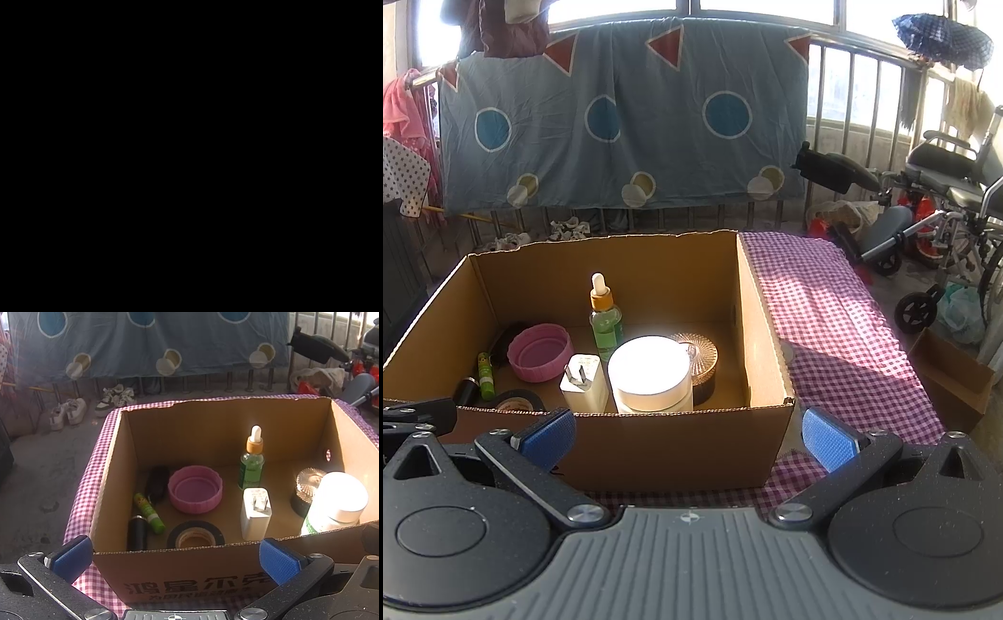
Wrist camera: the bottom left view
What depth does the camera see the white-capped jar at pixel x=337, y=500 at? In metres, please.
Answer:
about 0.200 m
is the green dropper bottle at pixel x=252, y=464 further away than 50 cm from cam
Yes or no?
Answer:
no
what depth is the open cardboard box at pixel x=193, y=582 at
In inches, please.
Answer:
about 8.2 in
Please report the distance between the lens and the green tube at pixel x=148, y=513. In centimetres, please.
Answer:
about 31.3 cm
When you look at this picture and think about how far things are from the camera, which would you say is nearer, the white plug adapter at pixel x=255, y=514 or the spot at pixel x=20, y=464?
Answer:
the white plug adapter at pixel x=255, y=514
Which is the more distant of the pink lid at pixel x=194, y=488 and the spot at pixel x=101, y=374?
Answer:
the spot at pixel x=101, y=374
